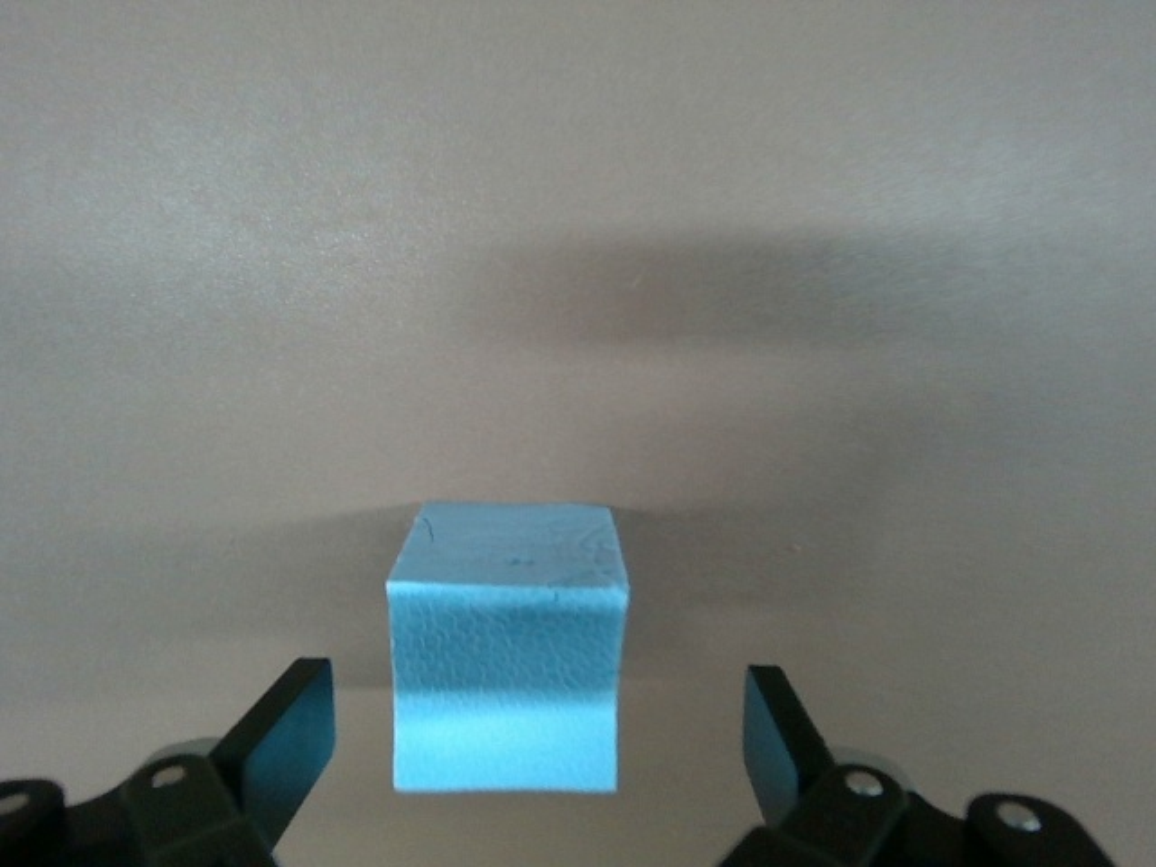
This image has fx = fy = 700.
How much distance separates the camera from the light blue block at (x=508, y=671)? 17.1 cm
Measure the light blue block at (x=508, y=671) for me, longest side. 7.9 cm
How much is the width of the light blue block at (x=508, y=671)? 5.6 cm
